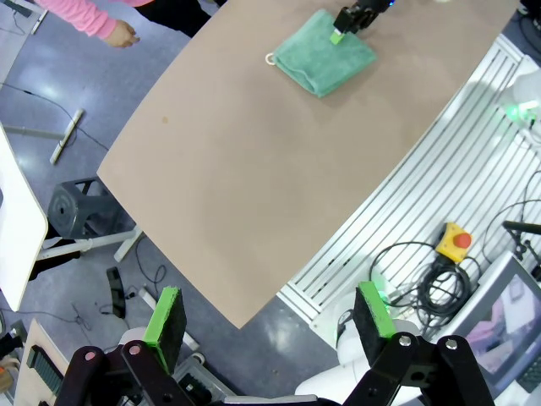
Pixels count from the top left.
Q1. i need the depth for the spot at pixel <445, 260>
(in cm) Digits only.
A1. 69.1

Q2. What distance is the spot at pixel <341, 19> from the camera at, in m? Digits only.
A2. 0.513

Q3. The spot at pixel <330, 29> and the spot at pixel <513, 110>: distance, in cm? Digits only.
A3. 56.4

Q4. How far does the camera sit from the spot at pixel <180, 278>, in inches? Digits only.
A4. 68.7

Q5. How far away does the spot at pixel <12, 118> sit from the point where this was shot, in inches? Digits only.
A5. 84.2

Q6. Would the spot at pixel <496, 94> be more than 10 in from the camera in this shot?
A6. Yes

